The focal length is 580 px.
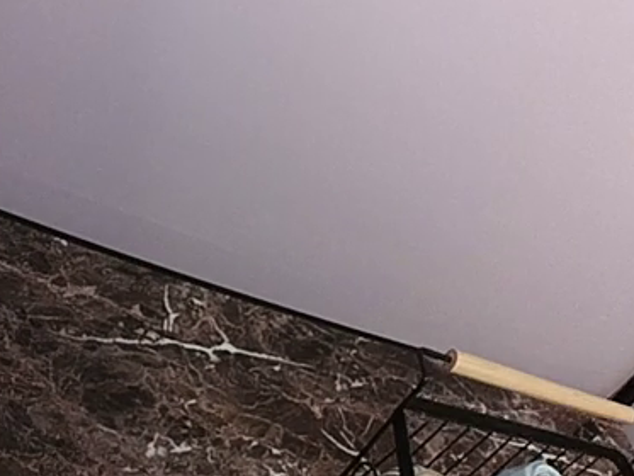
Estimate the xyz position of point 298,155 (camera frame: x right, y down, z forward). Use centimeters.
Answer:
(-2.0, -8.8, 62.1)

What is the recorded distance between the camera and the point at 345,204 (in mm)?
666

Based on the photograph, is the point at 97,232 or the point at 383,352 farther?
the point at 383,352

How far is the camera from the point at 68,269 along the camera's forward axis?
1.874ft

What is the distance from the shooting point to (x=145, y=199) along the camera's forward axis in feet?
2.048

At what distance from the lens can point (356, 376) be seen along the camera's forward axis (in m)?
0.678

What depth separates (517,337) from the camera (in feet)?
2.780

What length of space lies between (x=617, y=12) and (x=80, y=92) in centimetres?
59.6

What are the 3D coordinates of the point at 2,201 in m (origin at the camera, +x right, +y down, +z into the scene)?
(-0.358, -0.040, 0.598)

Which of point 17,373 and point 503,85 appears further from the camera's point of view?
point 503,85

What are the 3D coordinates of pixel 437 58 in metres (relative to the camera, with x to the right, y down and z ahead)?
(0.128, -0.184, 0.580)

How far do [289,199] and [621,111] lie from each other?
0.425m

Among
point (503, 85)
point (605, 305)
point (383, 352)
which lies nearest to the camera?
point (503, 85)

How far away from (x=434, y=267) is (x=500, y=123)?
0.674 ft

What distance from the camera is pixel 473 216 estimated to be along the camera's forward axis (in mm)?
703

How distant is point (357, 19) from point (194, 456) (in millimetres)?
436

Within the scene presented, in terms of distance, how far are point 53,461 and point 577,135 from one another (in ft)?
2.145

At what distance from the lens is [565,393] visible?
0.468m

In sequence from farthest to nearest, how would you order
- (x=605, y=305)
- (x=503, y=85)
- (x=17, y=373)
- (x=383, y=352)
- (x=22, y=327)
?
(x=605, y=305) > (x=383, y=352) > (x=503, y=85) > (x=22, y=327) > (x=17, y=373)

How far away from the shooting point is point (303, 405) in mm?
598

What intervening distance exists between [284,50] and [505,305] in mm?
479

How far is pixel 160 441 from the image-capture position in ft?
1.544

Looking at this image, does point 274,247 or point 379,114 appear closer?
point 379,114
